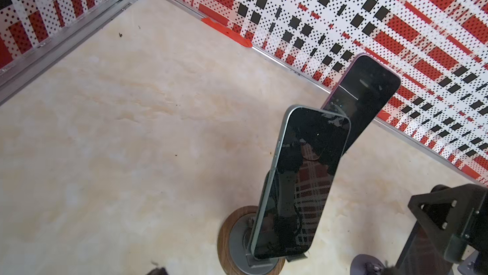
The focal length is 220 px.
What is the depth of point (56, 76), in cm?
28.7
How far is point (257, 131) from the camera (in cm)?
38.7
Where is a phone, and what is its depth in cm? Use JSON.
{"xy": [314, 131], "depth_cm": 19.7}
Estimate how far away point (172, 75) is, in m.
0.36
